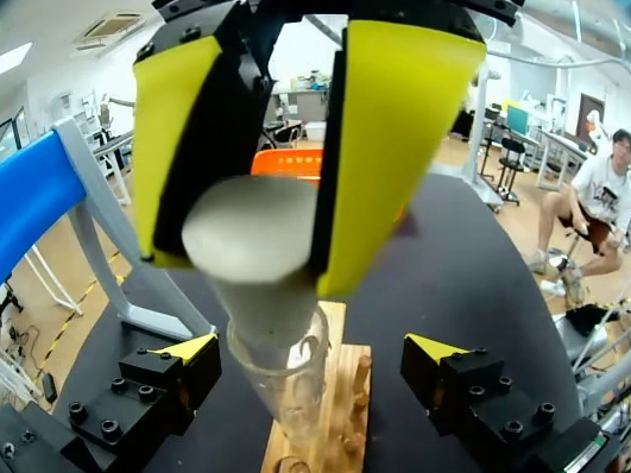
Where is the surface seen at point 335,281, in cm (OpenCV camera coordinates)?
(0.5, 1.2, 6.5)

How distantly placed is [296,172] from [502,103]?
513.5 centimetres

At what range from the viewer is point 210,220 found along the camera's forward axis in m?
0.065

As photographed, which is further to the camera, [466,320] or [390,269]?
[390,269]

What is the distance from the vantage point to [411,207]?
478 mm

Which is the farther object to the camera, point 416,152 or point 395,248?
point 395,248

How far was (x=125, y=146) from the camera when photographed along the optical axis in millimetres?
3573

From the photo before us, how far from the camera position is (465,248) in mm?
373

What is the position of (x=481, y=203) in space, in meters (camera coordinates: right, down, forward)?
(0.392, -0.080, 0.498)

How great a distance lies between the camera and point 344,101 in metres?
0.062

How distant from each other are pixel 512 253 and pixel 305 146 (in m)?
3.240

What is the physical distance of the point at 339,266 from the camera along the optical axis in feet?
0.212

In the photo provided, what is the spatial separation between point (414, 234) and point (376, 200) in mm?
377

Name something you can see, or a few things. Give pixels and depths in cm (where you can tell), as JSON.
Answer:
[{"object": "pale stopper", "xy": [253, 234]}, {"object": "wooden rack", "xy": [322, 449], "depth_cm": 15.3}, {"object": "test tube", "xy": [279, 383]}]

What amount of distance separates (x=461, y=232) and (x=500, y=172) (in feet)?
10.795

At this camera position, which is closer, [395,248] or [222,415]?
[222,415]

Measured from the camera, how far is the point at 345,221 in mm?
64

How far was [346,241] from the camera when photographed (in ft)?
0.210
